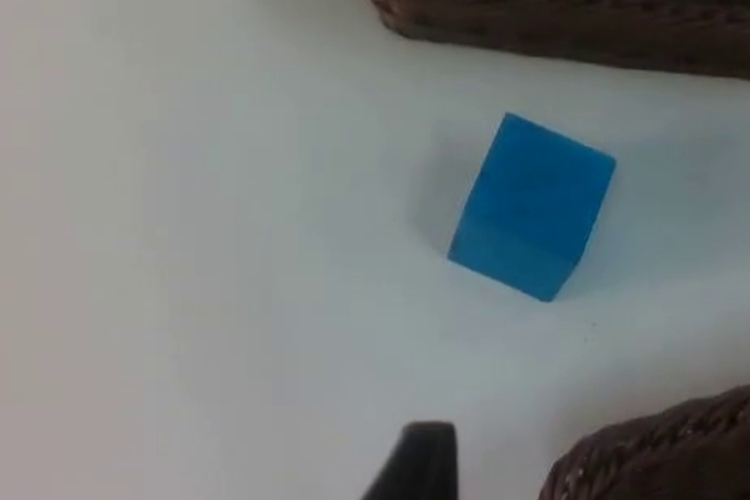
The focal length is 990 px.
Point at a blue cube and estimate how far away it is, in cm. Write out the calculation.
Position in the image: (536, 198)
Opposite edges: (501, 281), (564, 136)
Size in the image = √((564 - 501)² + (281 - 136)²) = 158 px
Actual size ≈ 6.5 cm
Depth = focal length × actual size / size in the image = 990 × 6.5 / 158 = 40.7 cm
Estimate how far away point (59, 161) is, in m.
0.407
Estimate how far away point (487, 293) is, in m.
0.417
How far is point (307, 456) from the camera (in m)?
0.376
